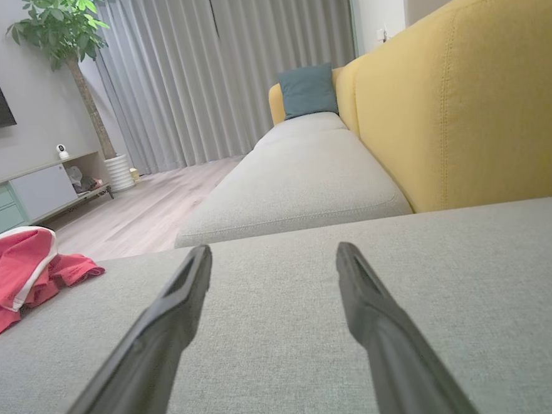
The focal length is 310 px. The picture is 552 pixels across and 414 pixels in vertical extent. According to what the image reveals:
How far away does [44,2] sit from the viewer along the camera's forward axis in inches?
108.73

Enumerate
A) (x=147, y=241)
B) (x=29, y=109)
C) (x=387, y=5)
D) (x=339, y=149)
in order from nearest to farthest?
(x=339, y=149)
(x=147, y=241)
(x=387, y=5)
(x=29, y=109)

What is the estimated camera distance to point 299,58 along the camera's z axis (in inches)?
139.57

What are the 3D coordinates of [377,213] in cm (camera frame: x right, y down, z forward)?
(21.0, 1.5, 64.5)

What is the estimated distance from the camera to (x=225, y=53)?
11.835 feet

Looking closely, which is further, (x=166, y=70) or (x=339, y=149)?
(x=166, y=70)

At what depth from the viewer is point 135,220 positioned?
2211mm

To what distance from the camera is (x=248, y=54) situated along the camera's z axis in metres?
3.59

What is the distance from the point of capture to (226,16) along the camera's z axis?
11.443 ft

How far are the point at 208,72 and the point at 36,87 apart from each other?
1734 mm

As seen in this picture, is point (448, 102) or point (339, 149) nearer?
point (448, 102)

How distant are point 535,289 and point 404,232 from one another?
0.16 meters

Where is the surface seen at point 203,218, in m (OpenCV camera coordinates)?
(-0.178, 0.028, 0.760)

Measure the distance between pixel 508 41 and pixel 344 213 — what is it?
37.8cm

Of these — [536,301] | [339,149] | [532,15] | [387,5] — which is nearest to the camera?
[536,301]

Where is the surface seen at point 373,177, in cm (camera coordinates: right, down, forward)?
(23.8, -7.1, 76.9)

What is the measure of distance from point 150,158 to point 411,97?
13.227 ft

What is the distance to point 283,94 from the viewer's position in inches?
110.15

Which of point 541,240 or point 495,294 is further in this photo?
point 541,240

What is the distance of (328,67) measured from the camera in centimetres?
276.4

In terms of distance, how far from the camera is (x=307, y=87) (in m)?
2.72

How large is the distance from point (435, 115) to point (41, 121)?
134.74 inches

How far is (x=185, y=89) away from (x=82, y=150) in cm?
136.6
